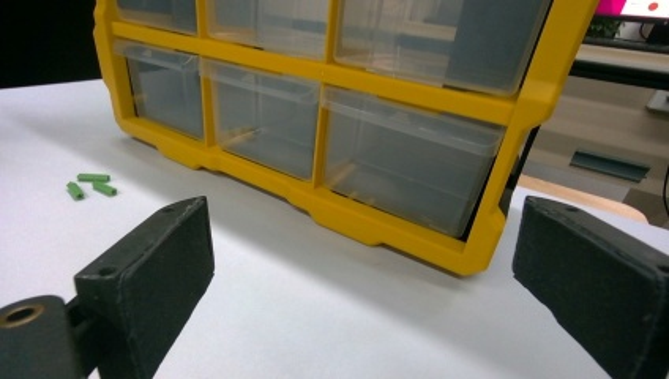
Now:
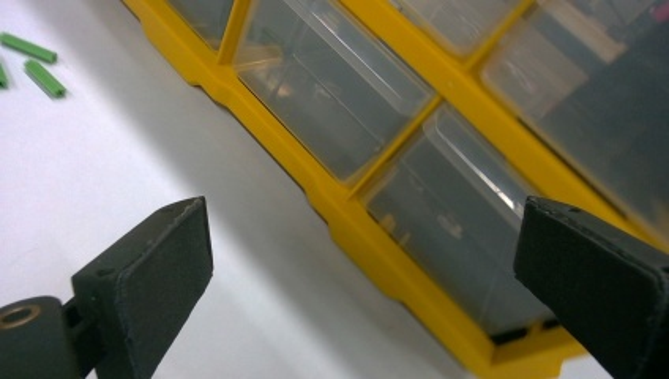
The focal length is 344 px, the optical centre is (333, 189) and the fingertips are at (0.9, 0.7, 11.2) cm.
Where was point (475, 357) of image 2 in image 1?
[451, 253]
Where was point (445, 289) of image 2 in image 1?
[412, 220]
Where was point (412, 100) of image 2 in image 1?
[307, 91]
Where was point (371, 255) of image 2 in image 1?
[346, 217]
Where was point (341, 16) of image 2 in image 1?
[258, 74]
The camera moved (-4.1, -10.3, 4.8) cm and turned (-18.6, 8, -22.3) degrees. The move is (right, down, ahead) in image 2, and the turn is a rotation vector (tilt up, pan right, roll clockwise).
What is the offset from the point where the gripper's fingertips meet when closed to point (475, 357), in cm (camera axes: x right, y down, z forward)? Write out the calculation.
Same point in image 1: (451, 253)
Lens distortion: small
With the camera's turn undone = (451, 253) rotated by (18.6, -8, 22.3) degrees = (388, 171)
Parallax in y = 171 − 357 = -186 px
Pixels from centre = 171 − 189 = -18 px
Depth = (focal length × move down − pixels from centre × move ahead) ÷ parallax = (344 × (-10.3) − (-18) × 4.8) ÷ (-186) = (-3543.2 − (-86.4)) ÷ (-186) = -3456.8 ÷ (-186) = 18.6 cm
Right of the camera = (x − centre x) × depth ÷ focal length = (475 − 333) × 18.6 ÷ 344 = 7.7 cm
Down from the camera = (y − centre y) × depth ÷ focal length = (357 − 189) × 18.6 ÷ 344 = 9.1 cm
From the fingertips = (right, down, depth) − fingertips = (7.7, 9.1, 18.6) − (0.9, 0.7, 11.2) = (6.8, 8.4, 7.4) cm
Between the fingers? no
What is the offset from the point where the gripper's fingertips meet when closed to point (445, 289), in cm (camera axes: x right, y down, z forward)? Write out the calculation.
Same point in image 1: (412, 220)
Lens distortion: small
With the camera's turn undone = (412, 220) rotated by (18.6, -8, 22.3) degrees = (368, 129)
Parallax in y = 129 − 289 = -160 px
Pixels from centre = 129 − 189 = -60 px
Depth = (focal length × move down − pixels from centre × move ahead) ÷ parallax = (344 × (-10.3) − (-60) × 4.8) ÷ (-160) = (-3543.2 − (-288)) ÷ (-160) = -3255.2 ÷ (-160) = 20.3 cm
Right of the camera = (x − centre x) × depth ÷ focal length = (445 − 333) × 20.3 ÷ 344 = 6.6 cm
Down from the camera = (y − centre y) × depth ÷ focal length = (289 − 189) × 20.3 ÷ 344 = 5.9 cm
From the fingertips = (right, down, depth) − fingertips = (6.6, 5.9, 20.3) − (0.9, 0.7, 11.2) = (5.7, 5.2, 9.1) cm
Between the fingers? no
